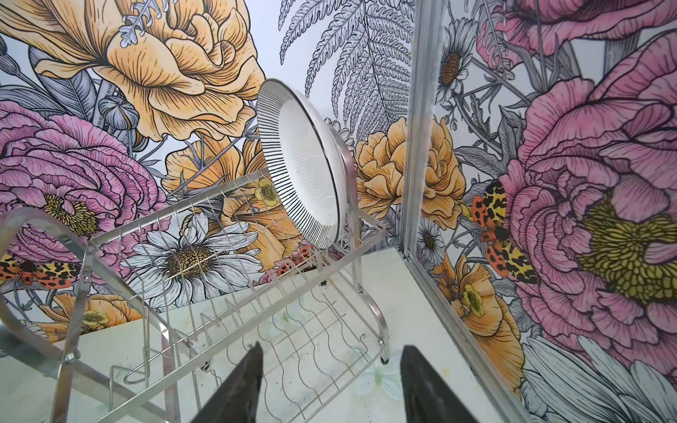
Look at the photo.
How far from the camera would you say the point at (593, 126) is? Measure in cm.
24.5
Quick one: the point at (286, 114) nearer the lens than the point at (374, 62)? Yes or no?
yes
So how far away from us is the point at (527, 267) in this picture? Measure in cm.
35.8
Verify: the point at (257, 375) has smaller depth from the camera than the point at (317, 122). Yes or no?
yes
